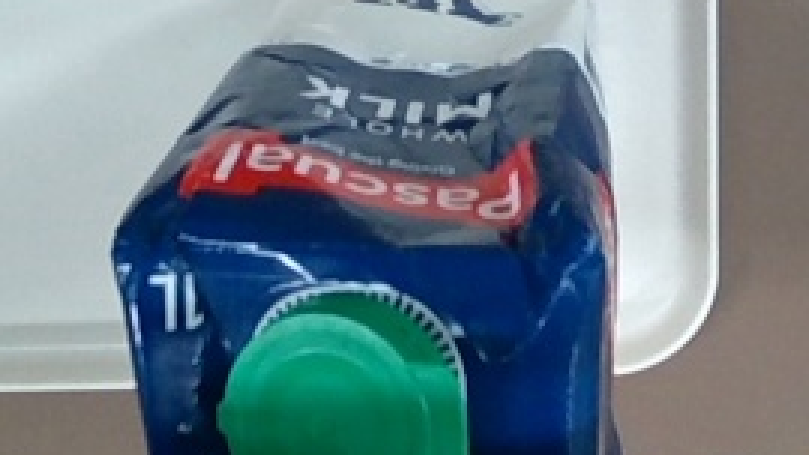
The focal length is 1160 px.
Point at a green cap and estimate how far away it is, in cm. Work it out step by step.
Location: (343, 414)
Opposite edges: (231, 449), (464, 372)
Span in pixels = sqrt((464 - 231)^2 + (449 - 372)^2) = 245 px
Real span ≈ 3.3 cm
Depth = focal length * real span / span in pixels = 1160 * 3.3 / 245 = 15.6 cm
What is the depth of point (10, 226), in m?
0.371
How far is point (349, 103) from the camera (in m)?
0.207
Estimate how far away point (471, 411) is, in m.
0.156
